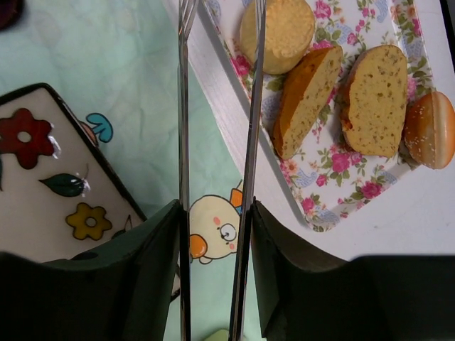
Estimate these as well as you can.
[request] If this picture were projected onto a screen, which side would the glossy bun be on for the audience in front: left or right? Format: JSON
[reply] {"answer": "right"}
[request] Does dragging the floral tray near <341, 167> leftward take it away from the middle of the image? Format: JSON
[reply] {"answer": "no"}
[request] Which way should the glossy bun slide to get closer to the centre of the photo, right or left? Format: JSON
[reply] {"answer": "left"}
